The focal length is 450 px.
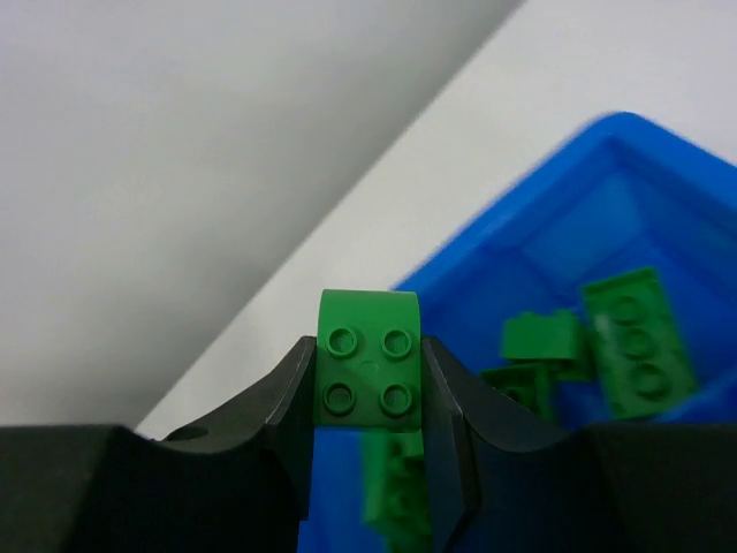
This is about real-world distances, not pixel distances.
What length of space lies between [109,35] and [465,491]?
0.421 metres

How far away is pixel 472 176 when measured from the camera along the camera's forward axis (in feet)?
1.045

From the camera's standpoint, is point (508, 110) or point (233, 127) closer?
point (508, 110)

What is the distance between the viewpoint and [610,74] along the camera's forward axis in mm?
286

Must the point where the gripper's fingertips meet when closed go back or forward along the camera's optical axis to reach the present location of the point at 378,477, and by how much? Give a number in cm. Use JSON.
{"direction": "forward", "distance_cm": 2.8}

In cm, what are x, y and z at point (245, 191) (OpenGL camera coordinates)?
(-13.3, 9.2, -46.0)

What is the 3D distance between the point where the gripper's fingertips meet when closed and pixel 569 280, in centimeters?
10.6

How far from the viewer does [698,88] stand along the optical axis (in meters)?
0.243

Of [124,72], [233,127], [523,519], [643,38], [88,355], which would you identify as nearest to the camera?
[523,519]

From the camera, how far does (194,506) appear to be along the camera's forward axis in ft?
0.168

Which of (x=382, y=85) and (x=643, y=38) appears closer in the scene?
(x=643, y=38)

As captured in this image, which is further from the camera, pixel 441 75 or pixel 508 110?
pixel 441 75

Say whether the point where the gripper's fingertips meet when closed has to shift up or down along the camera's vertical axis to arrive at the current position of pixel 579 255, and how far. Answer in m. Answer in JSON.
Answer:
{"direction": "up", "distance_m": 0.033}

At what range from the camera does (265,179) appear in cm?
46.0

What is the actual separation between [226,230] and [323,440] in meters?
0.328

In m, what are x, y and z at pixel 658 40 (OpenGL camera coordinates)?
(0.172, 0.148, -0.274)

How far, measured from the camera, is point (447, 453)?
91 mm

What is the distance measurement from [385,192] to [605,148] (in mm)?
227

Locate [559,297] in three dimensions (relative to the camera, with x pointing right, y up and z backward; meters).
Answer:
(0.084, -0.007, -0.208)

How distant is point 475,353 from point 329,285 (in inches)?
7.07

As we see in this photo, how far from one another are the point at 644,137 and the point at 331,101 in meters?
0.342

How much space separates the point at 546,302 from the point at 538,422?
0.137 meters

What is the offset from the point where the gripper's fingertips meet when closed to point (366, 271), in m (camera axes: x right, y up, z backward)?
(-0.005, 0.030, -0.195)

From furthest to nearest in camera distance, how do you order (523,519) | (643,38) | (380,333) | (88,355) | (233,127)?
(88,355) → (233,127) → (643,38) → (380,333) → (523,519)

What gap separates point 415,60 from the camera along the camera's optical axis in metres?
0.446

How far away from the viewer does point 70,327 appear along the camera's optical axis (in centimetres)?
47.4

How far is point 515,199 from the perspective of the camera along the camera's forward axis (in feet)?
0.569
